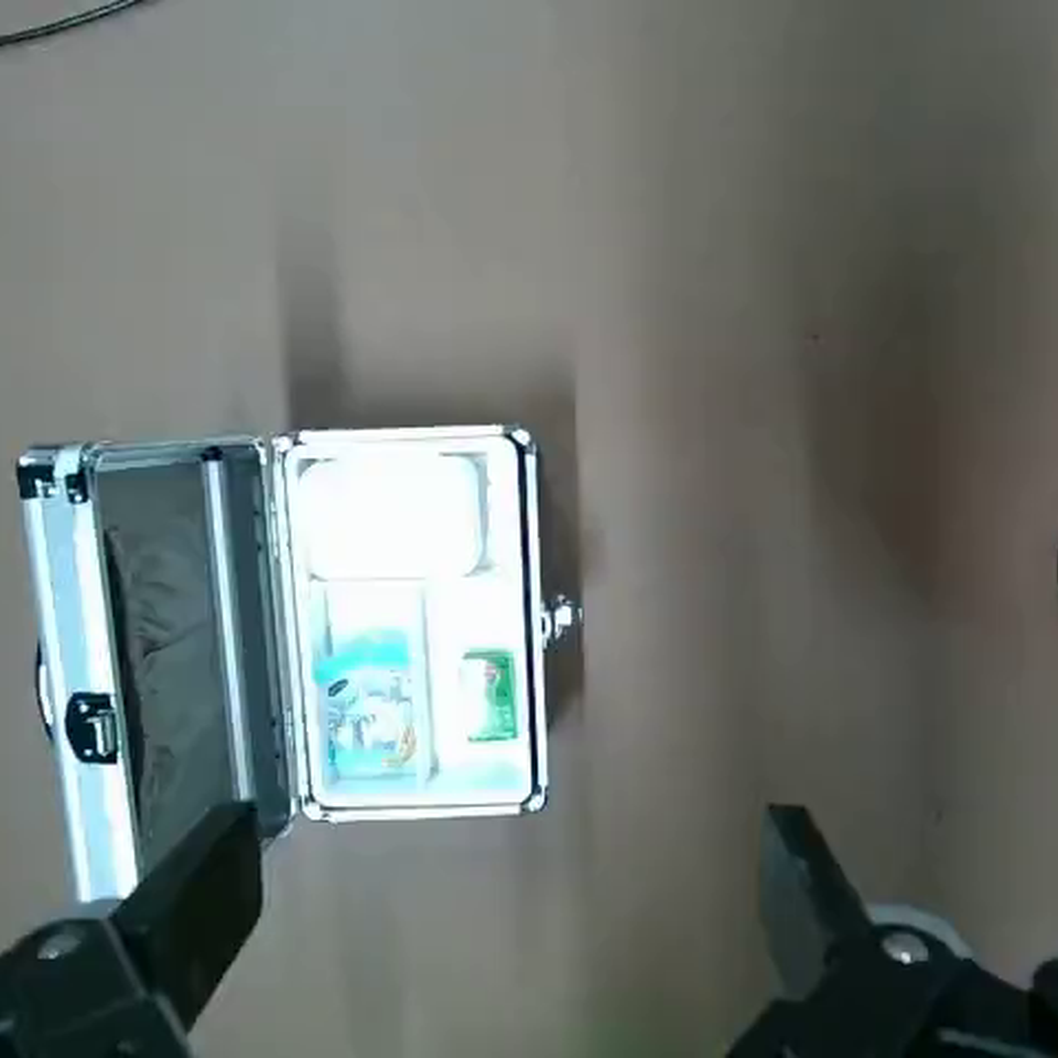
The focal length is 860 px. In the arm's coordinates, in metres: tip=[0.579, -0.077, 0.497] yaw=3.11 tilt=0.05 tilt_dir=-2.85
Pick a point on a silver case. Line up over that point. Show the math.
Silver case: at (415, 629)
Spot straight below the gripper: (527, 555)
Error right in the image ≈ -0.073 m
Error up in the image ≈ -0.051 m
Image right, in the arm's axes = (cos(yaw), sin(yaw)) = (cos(3.11), sin(3.11)) = (-1.000, 0.032)
Image up, in the arm's axes = (-sin(yaw), cos(yaw)) = (-0.032, -1.000)
Move = error right * image right + error up * image up = -0.073 * (-1.000, 0.032) + (-0.051) * (-0.032, -1.000) = (0.075, 0.049) m
New position = tip + move = (0.579, -0.077) + (0.075, 0.049) = (0.654, -0.028) m
Length of the move = sqrt(0.075^2 + 0.049^2) = 0.090 m
Already lined up (within 0.02 m)? 0.090 >= 0.02, so no
